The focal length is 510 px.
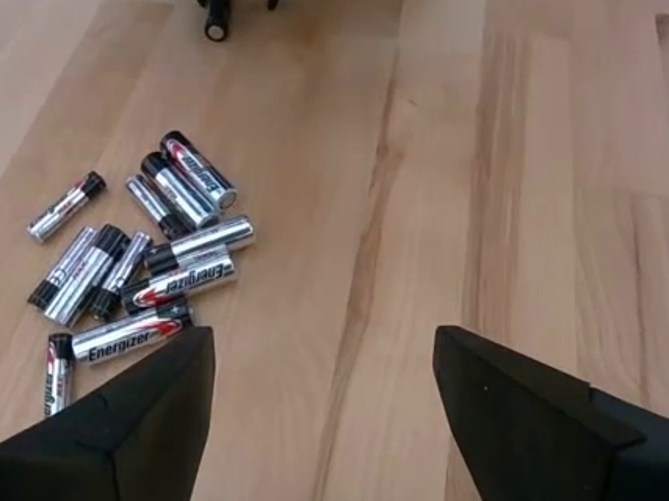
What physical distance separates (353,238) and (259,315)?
2.25 inches

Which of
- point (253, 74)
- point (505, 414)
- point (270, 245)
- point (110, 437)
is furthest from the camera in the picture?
point (253, 74)

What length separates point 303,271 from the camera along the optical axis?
0.230 m

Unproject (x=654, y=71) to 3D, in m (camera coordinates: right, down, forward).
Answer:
(0.174, -0.098, 0.300)

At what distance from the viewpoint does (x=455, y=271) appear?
0.767 ft

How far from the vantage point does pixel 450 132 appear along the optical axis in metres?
0.273

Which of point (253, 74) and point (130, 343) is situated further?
point (253, 74)

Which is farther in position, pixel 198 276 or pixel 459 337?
pixel 198 276

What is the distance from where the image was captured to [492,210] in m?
0.251

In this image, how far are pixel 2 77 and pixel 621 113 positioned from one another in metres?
0.347

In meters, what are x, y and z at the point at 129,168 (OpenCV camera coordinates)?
(-0.106, -0.043, 0.254)

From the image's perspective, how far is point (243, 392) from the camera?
0.663 ft

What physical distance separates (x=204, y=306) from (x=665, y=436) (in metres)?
0.183

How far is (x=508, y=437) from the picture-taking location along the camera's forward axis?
81 millimetres

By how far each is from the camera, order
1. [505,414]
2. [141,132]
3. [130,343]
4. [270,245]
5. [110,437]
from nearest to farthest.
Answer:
[110,437] < [505,414] < [130,343] < [270,245] < [141,132]

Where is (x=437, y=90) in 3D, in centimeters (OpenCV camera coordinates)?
(5.5, -8.8, 28.8)

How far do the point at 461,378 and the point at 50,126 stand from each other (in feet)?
0.866

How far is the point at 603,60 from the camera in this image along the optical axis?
0.995ft

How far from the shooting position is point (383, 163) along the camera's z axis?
262mm

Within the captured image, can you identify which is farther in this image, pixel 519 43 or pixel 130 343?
pixel 519 43

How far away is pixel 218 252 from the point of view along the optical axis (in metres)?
0.221

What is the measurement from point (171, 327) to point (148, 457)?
14.7cm

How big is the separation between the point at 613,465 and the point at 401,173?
0.685ft
